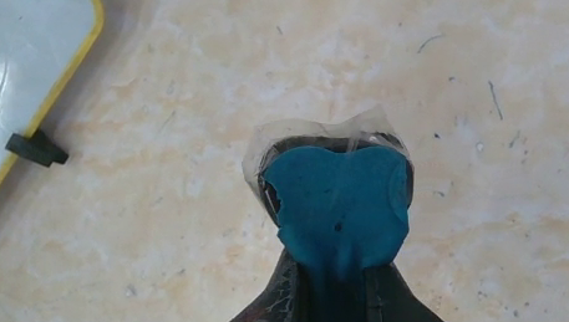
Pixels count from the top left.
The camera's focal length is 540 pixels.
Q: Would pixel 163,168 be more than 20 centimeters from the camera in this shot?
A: Yes.
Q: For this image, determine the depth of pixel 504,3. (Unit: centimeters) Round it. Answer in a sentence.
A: Seen from the camera, pixel 504,3 lies at a depth of 31 centimeters.
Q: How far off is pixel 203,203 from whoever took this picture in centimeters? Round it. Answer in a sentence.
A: Relative to the camera, pixel 203,203 sits at a depth of 37 centimeters.
